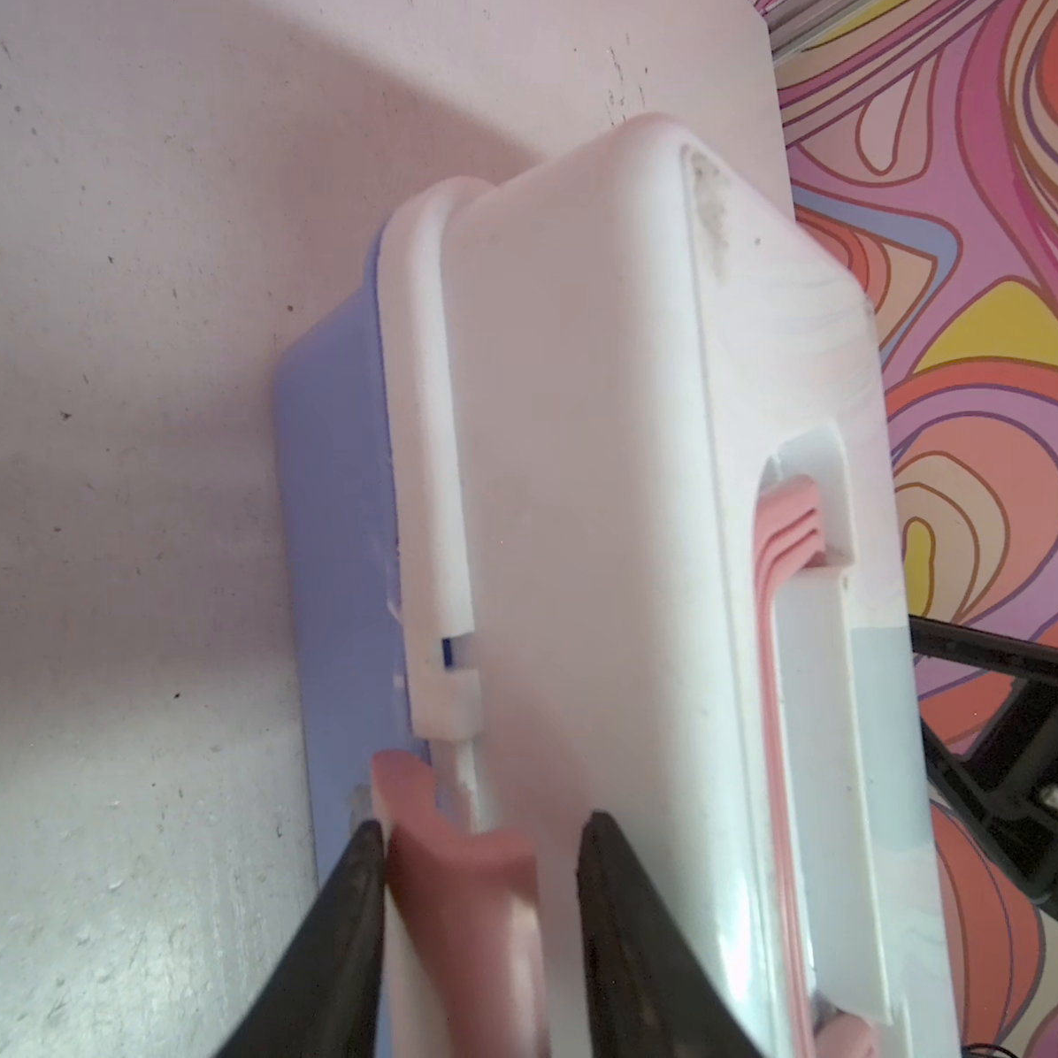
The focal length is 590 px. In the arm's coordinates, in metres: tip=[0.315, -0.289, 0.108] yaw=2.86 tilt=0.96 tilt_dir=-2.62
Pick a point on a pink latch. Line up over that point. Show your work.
Pink latch: at (458, 855)
Where the gripper would land: (478, 860)
Offset right in the picture ≈ -0.009 m
Offset up in the picture ≈ 0.004 m
Picture right, in the arm's axes = (cos(yaw), sin(yaw)) = (cos(2.86), sin(2.86)) = (-0.961, 0.278)
Picture up, in the arm's axes = (-sin(yaw), cos(yaw)) = (-0.278, -0.961)
Move = offset right · picture right + offset up · picture up = -0.009 · (-0.961, 0.278) + 0.004 · (-0.278, -0.961) = (0.008, -0.006) m
Target = tip + move = (0.315, -0.289) + (0.008, -0.006) = (0.323, -0.295) m
Length of the move = √(0.008² + (-0.006)²) = 0.010 m
Already lined up (within 0.02 m)? 0.010 < 0.02, so yes
